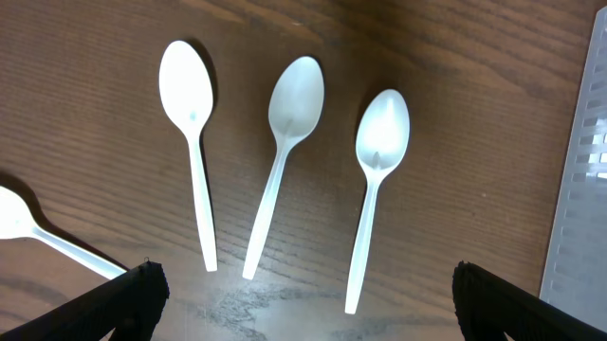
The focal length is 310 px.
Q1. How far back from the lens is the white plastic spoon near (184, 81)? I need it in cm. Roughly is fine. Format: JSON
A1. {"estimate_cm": 22}

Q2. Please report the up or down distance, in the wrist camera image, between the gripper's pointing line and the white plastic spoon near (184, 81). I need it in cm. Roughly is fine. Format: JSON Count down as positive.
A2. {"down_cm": -3}

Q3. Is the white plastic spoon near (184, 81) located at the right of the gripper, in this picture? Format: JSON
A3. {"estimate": false}

